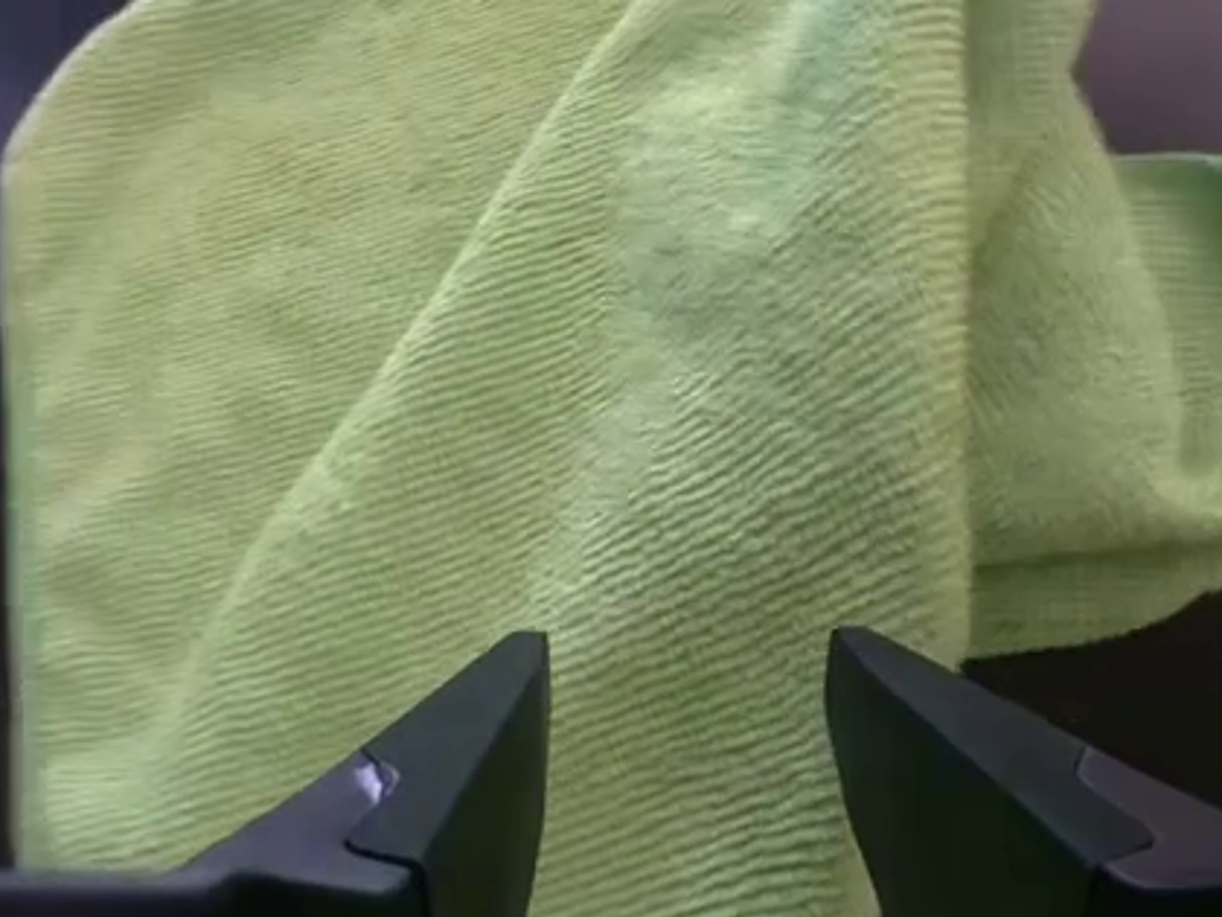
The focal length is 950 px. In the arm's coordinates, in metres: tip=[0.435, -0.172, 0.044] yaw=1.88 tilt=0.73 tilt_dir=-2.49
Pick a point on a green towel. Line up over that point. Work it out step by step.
Green towel: at (659, 330)
Spot straight below the gripper: (728, 692)
Error right in the picture ≈ -0.008 m
Error up in the picture ≈ 0.051 m
Picture right, in the arm's axes = (cos(yaw), sin(yaw)) = (cos(1.88), sin(1.88)) = (-0.304, 0.953)
Picture up, in the arm's axes = (-sin(yaw), cos(yaw)) = (-0.953, -0.304)
Move = error right × picture right + error up × picture up = -0.008 × (-0.304, 0.953) + 0.051 × (-0.953, -0.304) = (-0.046, -0.023) m
Target = tip + move = (0.435, -0.172) + (-0.046, -0.023) = (0.389, -0.195) m
Distance to move = √((-0.046)² + (-0.023)²) = 0.051 m
Lined up before the move (within 0.02 m)? 0.051 ≥ 0.02, so no
